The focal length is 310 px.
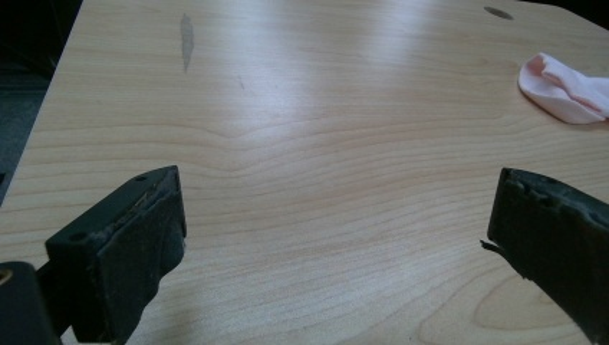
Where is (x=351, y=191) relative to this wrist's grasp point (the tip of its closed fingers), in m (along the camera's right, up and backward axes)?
(0.014, -0.002, -0.047)

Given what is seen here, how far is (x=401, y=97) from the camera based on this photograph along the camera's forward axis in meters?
0.24

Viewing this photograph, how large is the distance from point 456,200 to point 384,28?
23.5cm

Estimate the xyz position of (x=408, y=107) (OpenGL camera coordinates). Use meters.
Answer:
(0.077, 0.049, -0.231)

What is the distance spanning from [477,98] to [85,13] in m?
0.32

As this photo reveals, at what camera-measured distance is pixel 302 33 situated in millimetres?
280

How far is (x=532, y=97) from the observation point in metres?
0.28

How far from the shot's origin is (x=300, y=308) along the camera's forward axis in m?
0.12

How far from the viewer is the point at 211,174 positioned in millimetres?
150

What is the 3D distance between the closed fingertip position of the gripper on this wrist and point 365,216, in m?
0.04

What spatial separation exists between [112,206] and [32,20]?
117.6 cm

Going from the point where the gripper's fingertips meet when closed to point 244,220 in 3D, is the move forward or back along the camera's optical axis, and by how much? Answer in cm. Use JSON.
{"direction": "forward", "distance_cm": 2.2}

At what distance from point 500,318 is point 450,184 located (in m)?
0.07

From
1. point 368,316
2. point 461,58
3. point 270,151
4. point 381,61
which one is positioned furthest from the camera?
point 461,58

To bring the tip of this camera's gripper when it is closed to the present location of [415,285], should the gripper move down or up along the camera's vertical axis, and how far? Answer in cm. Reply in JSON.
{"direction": "down", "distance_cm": 4.0}

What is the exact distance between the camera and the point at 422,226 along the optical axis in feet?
0.51

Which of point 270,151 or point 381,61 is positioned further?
point 381,61

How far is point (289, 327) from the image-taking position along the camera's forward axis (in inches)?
4.33

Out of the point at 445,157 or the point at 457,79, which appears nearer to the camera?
the point at 445,157

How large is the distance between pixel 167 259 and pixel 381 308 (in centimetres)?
8.4

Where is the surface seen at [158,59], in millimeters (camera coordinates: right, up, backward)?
(-97, 75, -206)

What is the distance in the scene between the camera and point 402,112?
22.3 cm

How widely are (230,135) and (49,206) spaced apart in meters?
0.08

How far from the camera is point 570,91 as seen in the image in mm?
276

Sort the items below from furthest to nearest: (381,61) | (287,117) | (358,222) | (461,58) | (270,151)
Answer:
(461,58) → (381,61) → (287,117) → (270,151) → (358,222)

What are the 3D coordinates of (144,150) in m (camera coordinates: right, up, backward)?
(-0.078, 0.011, -0.151)

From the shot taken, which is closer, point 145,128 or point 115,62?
point 145,128
